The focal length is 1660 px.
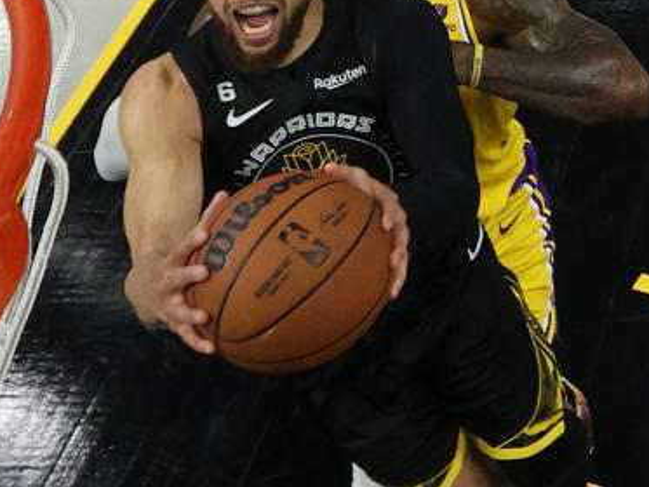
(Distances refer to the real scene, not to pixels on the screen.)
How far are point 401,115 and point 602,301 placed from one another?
1.48m

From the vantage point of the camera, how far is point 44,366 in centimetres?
408

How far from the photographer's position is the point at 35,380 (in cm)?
404

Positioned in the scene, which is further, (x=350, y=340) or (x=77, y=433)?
(x=77, y=433)

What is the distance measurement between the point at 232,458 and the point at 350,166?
141 centimetres

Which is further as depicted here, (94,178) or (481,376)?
(94,178)

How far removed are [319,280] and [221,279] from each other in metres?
0.14

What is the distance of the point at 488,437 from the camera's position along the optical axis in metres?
2.86

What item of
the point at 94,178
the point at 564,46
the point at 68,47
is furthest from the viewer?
the point at 94,178

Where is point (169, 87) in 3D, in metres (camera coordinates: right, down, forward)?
(-0.25, -0.25, 2.70)

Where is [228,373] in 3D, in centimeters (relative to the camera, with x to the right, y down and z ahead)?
(-23, 31, 400)

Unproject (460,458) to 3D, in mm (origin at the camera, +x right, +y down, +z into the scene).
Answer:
(234, 371, 2856)

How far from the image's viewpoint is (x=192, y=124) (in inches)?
106

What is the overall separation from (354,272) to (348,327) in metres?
0.09

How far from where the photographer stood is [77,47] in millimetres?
5345

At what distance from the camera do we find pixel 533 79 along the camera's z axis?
3041 millimetres

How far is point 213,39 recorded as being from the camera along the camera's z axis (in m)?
2.71

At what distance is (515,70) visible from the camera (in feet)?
9.90

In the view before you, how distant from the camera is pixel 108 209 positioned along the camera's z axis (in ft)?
15.1

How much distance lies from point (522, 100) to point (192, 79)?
0.66m

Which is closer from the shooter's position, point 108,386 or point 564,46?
point 564,46

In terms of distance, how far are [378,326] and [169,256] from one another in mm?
419

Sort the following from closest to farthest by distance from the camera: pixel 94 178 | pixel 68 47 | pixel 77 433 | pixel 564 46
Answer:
pixel 68 47, pixel 564 46, pixel 77 433, pixel 94 178
